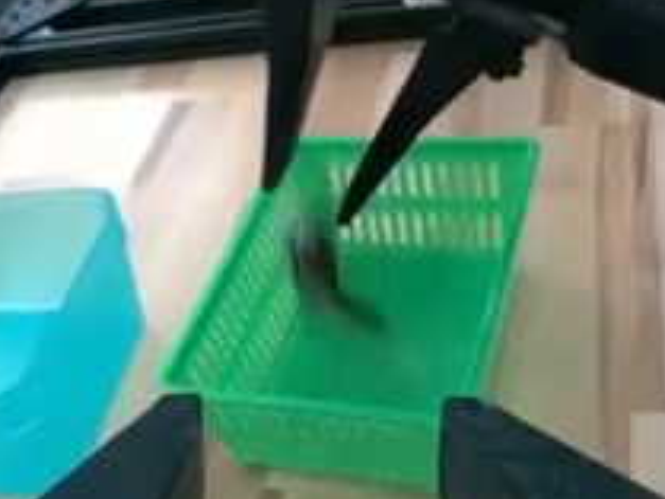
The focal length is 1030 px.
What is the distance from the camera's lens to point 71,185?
58.1 cm

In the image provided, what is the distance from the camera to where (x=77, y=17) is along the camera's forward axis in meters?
0.709

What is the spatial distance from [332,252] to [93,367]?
11.9 cm

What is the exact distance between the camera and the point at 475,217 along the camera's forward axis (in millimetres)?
452

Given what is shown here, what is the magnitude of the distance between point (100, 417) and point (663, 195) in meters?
0.265

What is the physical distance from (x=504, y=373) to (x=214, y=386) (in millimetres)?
113

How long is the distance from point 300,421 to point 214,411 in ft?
0.107

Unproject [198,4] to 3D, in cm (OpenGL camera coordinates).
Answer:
(-9.1, 16.4, -68.6)

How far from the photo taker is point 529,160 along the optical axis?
417mm

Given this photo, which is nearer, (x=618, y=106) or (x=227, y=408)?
(x=227, y=408)

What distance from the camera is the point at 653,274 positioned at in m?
0.435

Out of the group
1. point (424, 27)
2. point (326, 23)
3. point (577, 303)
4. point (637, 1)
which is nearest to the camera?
point (637, 1)

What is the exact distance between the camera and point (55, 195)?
0.453 meters

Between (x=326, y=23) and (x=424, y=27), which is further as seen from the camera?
(x=424, y=27)

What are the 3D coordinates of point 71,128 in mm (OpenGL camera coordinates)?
(-162, 75, -626)

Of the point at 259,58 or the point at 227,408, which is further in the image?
the point at 259,58

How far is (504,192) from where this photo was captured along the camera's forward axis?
0.439 meters

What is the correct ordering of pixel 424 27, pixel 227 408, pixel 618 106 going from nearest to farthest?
1. pixel 227 408
2. pixel 618 106
3. pixel 424 27

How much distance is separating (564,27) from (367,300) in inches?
7.05

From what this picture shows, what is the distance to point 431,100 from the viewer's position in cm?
32.1

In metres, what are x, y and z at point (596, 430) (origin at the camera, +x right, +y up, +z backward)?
(0.094, -0.066, -0.382)

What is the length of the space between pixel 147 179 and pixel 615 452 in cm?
30.1

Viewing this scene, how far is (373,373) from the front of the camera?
16.60 inches
